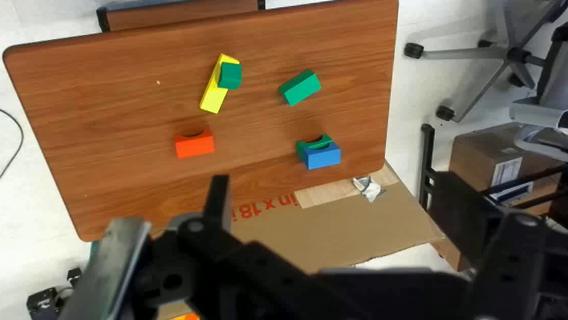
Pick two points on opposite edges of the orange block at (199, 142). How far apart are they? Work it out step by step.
Actual size ≈ 6.1 cm
Opposite edges: (175, 147), (213, 140)
Size in pixels = sqrt((213 - 175)^2 + (147 - 140)^2) = 39 px
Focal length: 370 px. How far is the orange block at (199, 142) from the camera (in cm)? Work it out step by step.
Distance from the camera = focal length * actual size / size in pixels = 370 * 6.1 / 39 = 57.9 cm
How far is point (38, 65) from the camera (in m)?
0.510
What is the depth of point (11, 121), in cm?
121.2
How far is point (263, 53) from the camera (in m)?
0.586
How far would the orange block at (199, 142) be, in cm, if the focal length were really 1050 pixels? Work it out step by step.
Distance from the camera = focal length * actual size / size in pixels = 1050 * 6.1 / 39 = 164.2 cm
